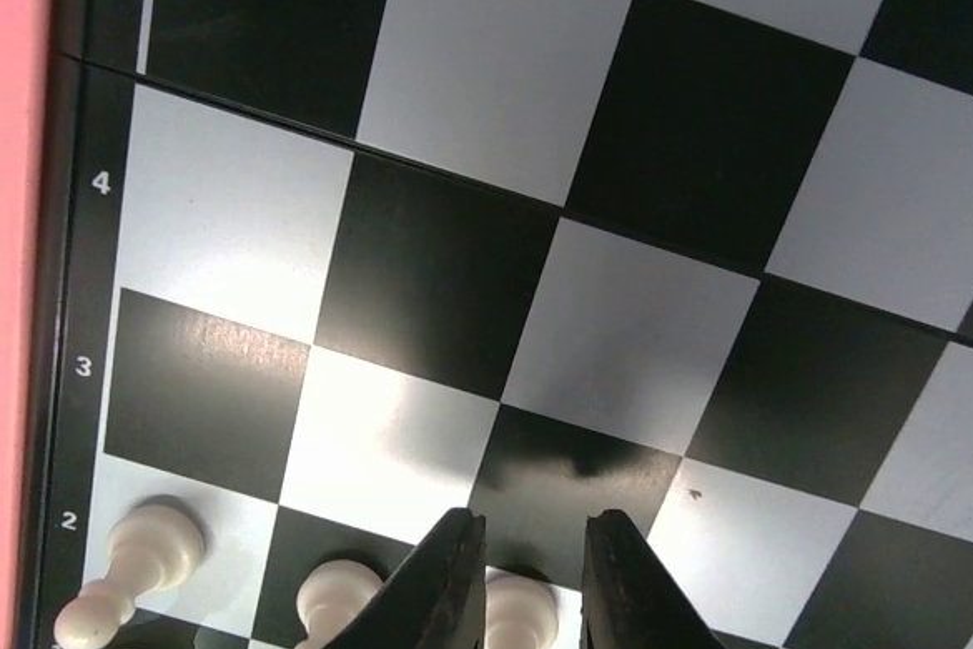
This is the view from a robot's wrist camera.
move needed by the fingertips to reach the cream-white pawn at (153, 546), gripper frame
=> 66 mm to the left; 11 mm down; 9 mm forward.
